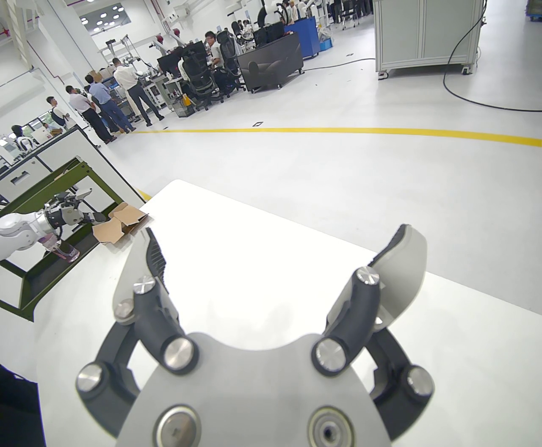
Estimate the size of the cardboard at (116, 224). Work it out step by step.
Physical span ≈ 13.8 cm
Edge pixels: (98, 240), (136, 208)
Apparent span = √((136 − 98)² + (240 − 208)²) = 50 px
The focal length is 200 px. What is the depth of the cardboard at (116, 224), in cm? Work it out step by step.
Distance = focal length × physical span / apparent span = 200 × 13.8 / 50 = 55.2 cm
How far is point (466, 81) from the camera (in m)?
1.798
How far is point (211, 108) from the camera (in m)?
3.801
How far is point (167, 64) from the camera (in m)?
3.168
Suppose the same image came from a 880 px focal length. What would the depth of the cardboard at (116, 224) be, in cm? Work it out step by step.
Distance = focal length × physical span / apparent span = 880 × 13.8 / 50 = 242.9 cm
